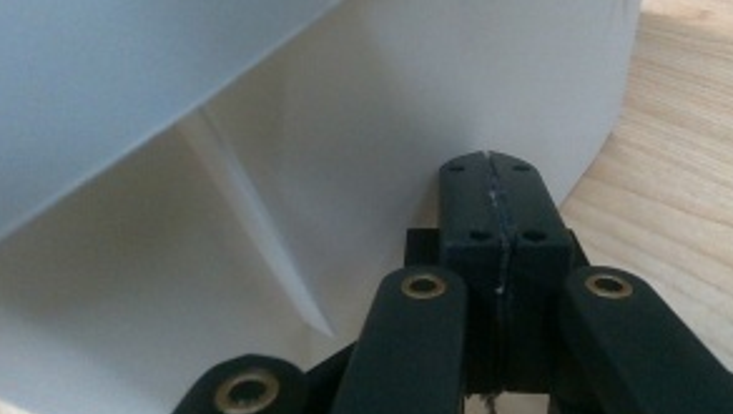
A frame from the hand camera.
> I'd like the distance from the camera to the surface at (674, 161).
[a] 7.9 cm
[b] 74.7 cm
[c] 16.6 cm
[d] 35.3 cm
[c]
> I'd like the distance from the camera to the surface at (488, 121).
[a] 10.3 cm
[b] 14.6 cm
[a]
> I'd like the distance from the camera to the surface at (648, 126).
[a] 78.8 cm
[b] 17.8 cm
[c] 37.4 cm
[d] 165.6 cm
[b]
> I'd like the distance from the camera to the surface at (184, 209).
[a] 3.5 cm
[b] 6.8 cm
[b]
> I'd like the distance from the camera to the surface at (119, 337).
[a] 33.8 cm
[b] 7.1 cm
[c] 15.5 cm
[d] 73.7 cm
[b]
